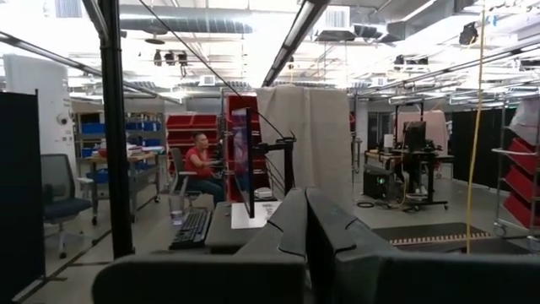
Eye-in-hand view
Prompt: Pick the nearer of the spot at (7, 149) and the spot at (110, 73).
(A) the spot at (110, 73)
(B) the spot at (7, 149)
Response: A

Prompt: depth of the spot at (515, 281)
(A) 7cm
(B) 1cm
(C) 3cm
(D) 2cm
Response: C

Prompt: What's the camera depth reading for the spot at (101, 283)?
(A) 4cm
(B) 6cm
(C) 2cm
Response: A

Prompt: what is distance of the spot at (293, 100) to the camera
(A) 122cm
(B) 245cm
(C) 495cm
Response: B

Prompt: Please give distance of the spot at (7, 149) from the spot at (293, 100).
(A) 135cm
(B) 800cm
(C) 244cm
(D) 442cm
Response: C

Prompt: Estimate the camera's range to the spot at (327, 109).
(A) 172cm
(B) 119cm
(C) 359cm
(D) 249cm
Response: D

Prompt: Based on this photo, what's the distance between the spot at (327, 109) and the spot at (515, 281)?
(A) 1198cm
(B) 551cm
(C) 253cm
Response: C

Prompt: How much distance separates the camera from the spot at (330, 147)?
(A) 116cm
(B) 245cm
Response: B

